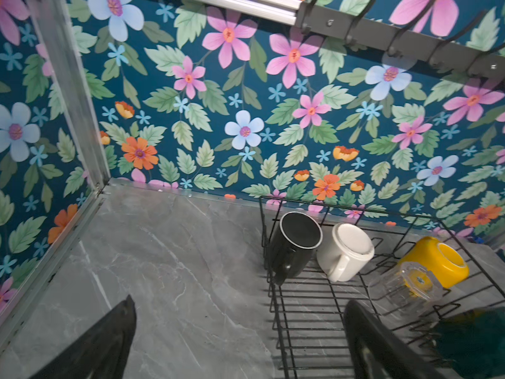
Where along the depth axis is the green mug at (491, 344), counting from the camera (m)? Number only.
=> 0.314
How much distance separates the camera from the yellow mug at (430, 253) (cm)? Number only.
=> 40.7
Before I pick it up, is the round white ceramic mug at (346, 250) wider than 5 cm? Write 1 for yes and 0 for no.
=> 1
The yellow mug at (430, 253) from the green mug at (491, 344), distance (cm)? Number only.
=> 13.6
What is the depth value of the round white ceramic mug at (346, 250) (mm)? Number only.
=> 391
